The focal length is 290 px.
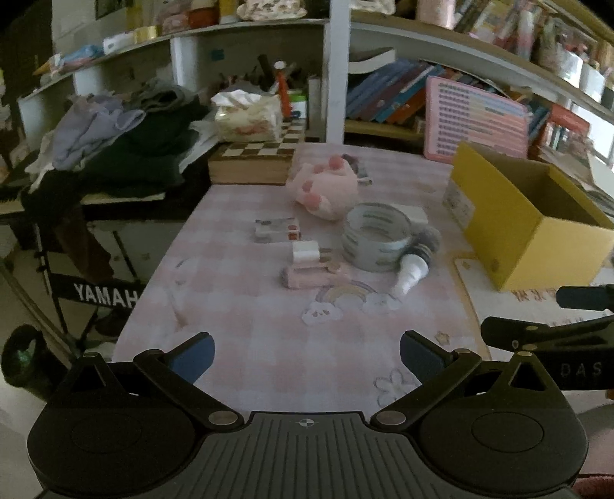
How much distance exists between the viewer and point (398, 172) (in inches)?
20.94

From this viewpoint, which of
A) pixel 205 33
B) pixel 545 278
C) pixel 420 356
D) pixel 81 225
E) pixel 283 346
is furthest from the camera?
pixel 205 33

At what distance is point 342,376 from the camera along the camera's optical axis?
0.232 meters

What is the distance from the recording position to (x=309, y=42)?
0.672 meters

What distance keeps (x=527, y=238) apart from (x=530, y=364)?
25.5 cm

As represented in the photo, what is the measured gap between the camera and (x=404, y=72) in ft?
1.851

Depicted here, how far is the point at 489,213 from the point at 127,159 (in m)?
0.581

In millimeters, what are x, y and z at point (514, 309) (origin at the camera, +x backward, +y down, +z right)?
(-283, 55, 252)

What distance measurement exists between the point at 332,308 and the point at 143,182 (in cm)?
37.4

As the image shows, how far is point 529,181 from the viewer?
0.389 meters

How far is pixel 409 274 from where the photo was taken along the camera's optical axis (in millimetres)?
290

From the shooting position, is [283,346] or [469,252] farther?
[469,252]

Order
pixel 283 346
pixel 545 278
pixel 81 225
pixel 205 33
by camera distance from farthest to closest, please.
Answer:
pixel 205 33
pixel 81 225
pixel 545 278
pixel 283 346

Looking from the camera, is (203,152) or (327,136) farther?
(327,136)

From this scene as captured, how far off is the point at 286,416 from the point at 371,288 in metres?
0.256

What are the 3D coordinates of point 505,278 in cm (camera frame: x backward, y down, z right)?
(-29.0, 1.6, 24.0)

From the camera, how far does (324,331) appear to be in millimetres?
267

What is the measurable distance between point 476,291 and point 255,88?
639mm

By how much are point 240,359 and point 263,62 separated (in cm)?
71.1

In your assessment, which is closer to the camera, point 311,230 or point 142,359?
point 142,359

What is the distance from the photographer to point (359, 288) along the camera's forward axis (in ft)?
1.010

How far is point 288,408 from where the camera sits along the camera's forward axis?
0.690ft

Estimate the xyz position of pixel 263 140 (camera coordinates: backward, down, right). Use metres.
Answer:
(-0.491, -0.230, -0.085)
